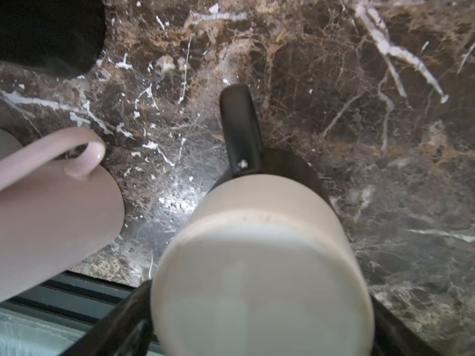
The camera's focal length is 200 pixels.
Along its own axes, the gripper should go toward the mug at pixel x=44, y=209 by 124mm to the left and 16mm up.
The side of the gripper that the handle at pixel x=36, y=155 is on is the left.
For the arm to point straight at the handle at pixel x=36, y=155, its up/down shift in the gripper's own frame is 46mm up.
The fingertips would draw even with the handle at pixel x=36, y=155 after a forward move of 48mm.
